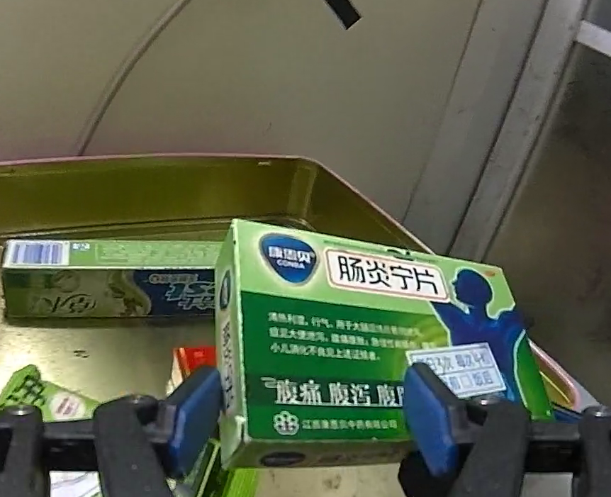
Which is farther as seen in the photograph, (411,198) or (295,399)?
(411,198)

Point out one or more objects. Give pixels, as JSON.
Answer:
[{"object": "red-white pack", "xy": [191, 366]}]

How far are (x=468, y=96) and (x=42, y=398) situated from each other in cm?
48.5

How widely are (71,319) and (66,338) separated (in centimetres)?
1.7

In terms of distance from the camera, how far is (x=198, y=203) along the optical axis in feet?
1.384

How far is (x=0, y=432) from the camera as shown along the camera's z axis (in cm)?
8.4

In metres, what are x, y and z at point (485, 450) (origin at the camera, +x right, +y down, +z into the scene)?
(0.031, 0.035, 0.083)

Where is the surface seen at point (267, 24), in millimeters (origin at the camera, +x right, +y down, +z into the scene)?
(-30, -178, 395)

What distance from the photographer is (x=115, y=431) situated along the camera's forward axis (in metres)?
0.088

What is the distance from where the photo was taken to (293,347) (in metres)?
0.143

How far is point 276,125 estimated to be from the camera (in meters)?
0.456

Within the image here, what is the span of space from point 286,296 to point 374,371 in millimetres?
34

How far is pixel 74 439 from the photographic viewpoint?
90 mm

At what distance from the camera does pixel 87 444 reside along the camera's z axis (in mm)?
91

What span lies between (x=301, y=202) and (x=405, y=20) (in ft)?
0.650

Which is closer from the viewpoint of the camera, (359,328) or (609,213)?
(359,328)

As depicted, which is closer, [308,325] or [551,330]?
[308,325]

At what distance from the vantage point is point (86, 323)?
0.308 m
